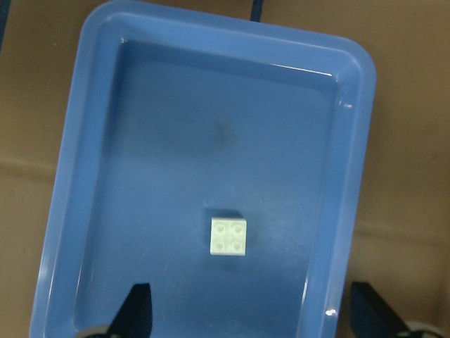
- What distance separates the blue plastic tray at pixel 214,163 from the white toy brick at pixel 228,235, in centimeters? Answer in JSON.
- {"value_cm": 7.0}
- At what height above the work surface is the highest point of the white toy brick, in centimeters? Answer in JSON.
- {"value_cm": 2.5}
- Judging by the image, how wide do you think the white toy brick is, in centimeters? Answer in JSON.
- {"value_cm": 3.2}
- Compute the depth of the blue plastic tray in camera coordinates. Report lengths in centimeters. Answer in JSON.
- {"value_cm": 31.5}
